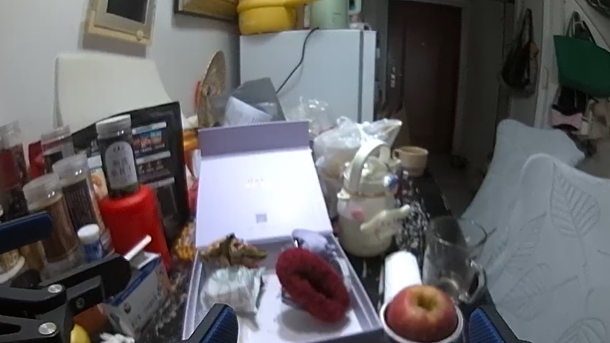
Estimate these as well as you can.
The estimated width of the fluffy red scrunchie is 2.4 inches.
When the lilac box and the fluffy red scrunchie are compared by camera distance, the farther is the lilac box.
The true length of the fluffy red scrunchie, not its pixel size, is 4.4 inches.
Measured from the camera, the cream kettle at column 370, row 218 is 20.0 inches away.
